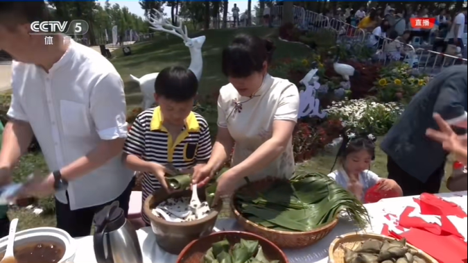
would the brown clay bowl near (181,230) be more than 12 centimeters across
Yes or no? yes
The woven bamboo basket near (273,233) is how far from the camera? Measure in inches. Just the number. 76.8
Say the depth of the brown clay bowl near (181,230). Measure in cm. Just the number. 188.9
